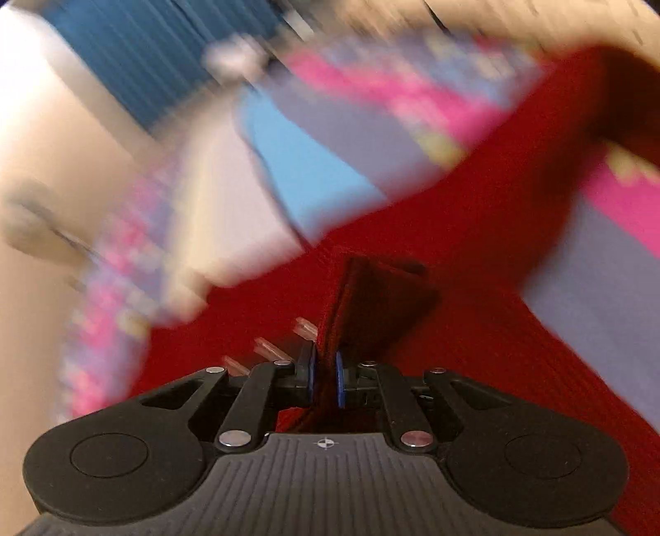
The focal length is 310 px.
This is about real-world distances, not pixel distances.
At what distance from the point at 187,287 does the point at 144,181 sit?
92.4 cm

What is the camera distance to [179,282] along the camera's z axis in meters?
0.406

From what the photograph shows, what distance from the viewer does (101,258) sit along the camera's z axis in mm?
764

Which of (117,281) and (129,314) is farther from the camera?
(117,281)

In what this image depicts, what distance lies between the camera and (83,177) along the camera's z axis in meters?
1.354

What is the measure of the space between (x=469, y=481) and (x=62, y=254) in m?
2.225

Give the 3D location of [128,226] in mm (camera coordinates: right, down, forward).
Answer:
(-581, -146, 766)

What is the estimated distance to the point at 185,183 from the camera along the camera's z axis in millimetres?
667

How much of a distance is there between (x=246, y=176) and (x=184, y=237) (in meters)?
0.149

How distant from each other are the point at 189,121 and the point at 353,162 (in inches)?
63.16

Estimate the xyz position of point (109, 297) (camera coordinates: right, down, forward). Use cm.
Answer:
(-46.6, 4.7, 54.4)

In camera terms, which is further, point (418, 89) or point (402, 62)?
point (402, 62)

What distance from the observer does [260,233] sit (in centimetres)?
37.0

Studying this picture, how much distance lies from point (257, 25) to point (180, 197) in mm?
1959

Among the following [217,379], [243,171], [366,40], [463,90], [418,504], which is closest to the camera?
[418,504]

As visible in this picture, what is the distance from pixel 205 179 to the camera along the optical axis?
23.72 inches

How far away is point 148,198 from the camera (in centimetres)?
81.1

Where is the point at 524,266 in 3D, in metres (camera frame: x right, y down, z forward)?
(0.137, -0.006, 0.184)

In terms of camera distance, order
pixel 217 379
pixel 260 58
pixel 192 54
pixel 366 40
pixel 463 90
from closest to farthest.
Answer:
pixel 217 379 < pixel 463 90 < pixel 366 40 < pixel 260 58 < pixel 192 54

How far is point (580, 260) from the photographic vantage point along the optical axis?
0.165 metres

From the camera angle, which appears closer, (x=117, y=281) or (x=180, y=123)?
(x=117, y=281)

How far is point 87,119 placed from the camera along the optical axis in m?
1.197

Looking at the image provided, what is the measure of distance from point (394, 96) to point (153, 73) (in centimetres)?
217.6
